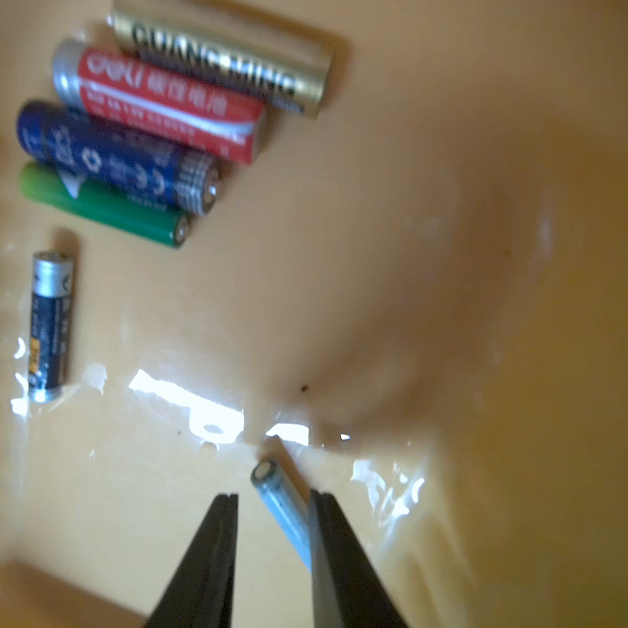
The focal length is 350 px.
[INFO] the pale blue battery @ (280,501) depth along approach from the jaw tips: 0.012 m
